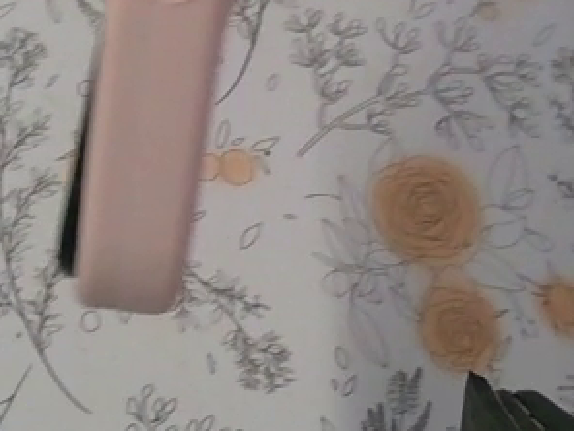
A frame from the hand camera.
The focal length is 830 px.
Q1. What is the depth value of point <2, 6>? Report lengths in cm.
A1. 28.0 cm.

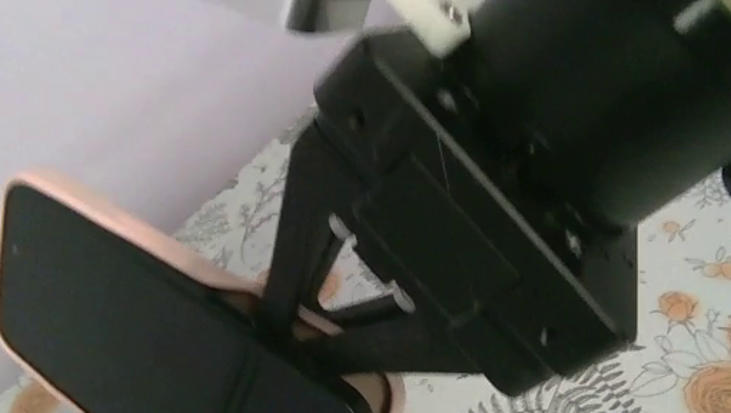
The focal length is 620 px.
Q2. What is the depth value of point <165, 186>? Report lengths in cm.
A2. 48.2 cm.

